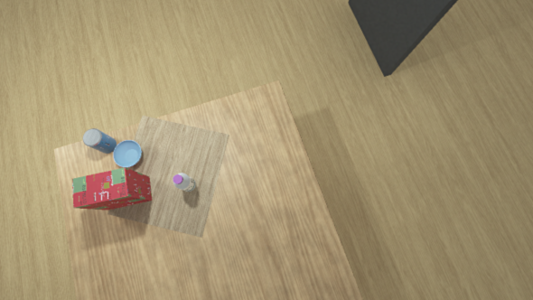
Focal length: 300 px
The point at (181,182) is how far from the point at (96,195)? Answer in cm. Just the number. 25
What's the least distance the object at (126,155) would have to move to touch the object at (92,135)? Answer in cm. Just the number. 2
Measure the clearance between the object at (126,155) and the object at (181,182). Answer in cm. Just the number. 17
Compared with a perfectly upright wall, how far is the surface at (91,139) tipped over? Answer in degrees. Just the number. 89
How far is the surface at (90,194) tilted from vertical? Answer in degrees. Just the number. 90
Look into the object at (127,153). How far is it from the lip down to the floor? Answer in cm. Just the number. 4
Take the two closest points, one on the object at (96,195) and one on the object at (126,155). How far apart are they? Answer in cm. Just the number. 4
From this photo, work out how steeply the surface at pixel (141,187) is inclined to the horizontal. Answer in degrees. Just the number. 90
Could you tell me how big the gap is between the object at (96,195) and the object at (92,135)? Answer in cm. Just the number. 12
